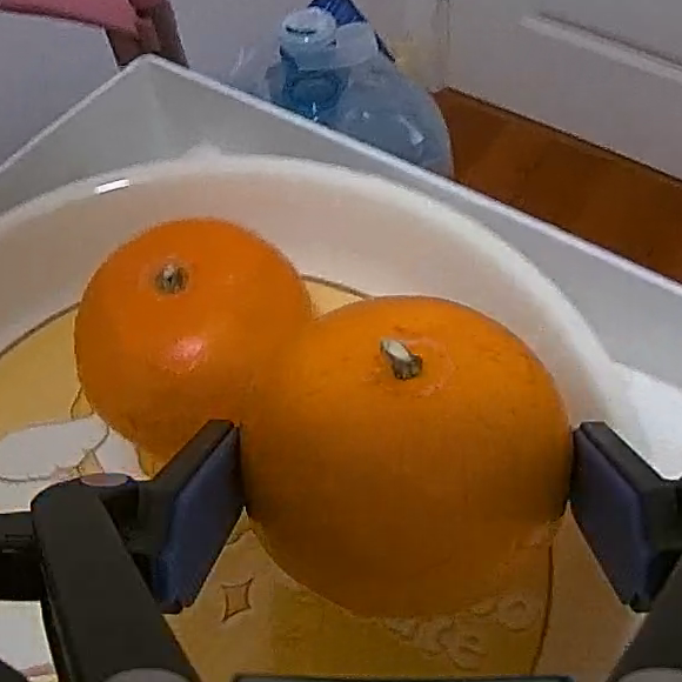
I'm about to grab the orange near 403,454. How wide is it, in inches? 2.0 in
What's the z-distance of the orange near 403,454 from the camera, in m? 0.120 m
